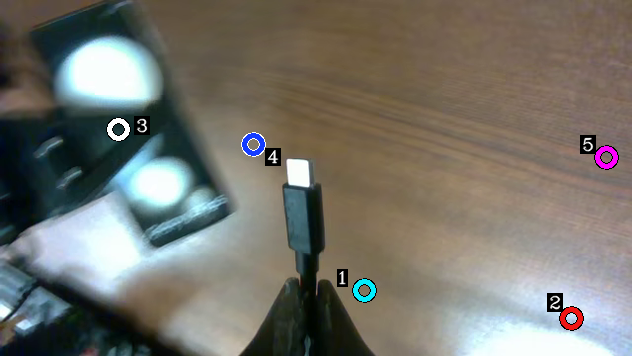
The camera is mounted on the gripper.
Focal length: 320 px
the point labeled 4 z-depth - 34.6 cm.
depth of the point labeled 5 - 24.2 cm.
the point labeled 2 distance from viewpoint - 25.8 cm.
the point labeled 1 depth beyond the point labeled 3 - 11.1 cm.
